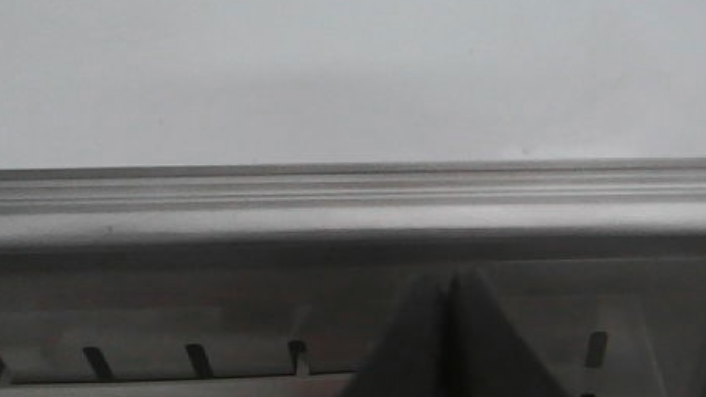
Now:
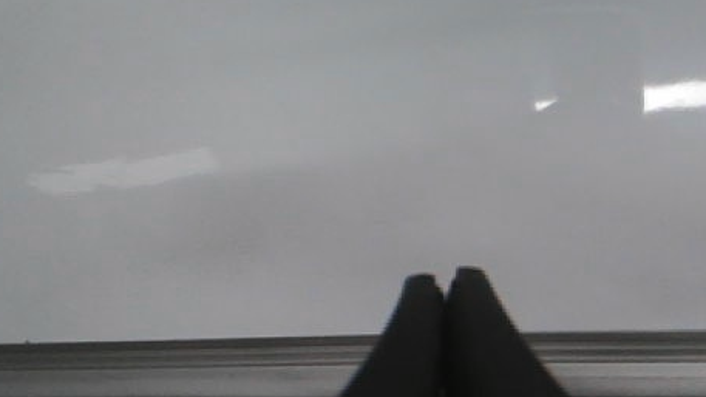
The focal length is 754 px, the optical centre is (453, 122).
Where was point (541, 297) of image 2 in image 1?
[297, 129]
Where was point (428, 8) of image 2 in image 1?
out of view
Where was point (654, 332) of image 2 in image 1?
[411, 166]
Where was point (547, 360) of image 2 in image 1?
[297, 196]
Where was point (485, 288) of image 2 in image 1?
on the gripper
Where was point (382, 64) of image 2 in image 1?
out of view
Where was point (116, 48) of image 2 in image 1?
out of view
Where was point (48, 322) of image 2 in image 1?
out of view
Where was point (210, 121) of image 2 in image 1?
out of view
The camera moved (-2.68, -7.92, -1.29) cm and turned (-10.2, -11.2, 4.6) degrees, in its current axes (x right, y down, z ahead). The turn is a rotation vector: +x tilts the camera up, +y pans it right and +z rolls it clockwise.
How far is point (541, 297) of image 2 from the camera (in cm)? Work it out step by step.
Match in image 1: (297, 129)
Lens distortion: small
With the camera's turn undone = (297, 129) rotated by (10.2, 11.2, -4.6) degrees = (441, 1)
Parallax in y = 1 - 297 = -296 px
Pixels from centre = 1 - 122 = -121 px
Depth = (focal length * move down - pixels from centre * move ahead) / parallax = (754 * (-7.92) - (-121) * (-1.29)) / (-296) = (-5971.68 - 156.09) / (-296) = -6127.77 / (-296) = 20.7 cm
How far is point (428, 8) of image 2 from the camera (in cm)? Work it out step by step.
Match in image 1: out of view, so can't triangulate
Depth: about 21.0 cm
